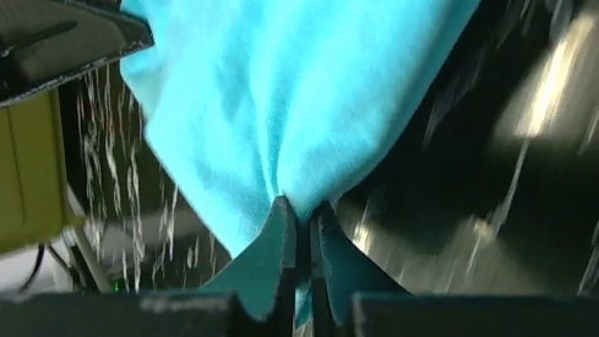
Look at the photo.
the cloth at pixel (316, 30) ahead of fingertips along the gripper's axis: 3.8 cm
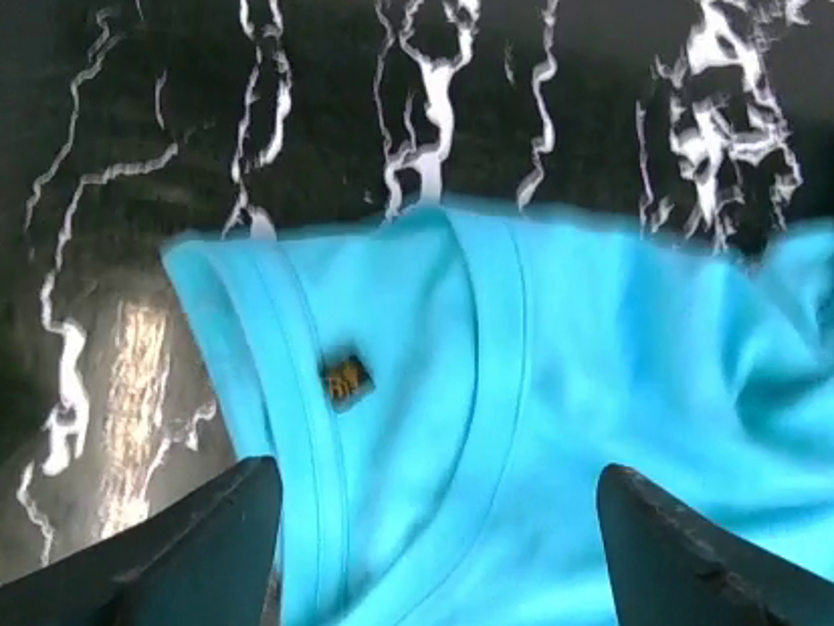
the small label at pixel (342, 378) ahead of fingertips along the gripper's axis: 9.0 cm
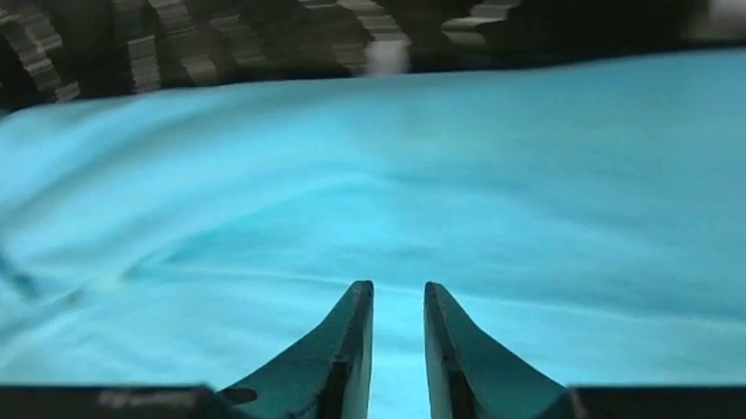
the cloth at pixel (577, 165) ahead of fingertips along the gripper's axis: 4.3 cm
